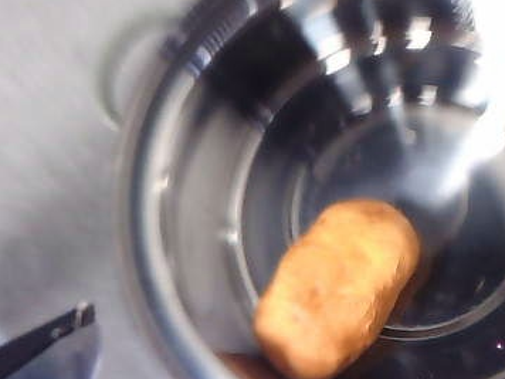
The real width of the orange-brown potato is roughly 6 centimeters.
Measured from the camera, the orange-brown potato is 28 centimeters away.
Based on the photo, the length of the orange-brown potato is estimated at 9 centimeters.
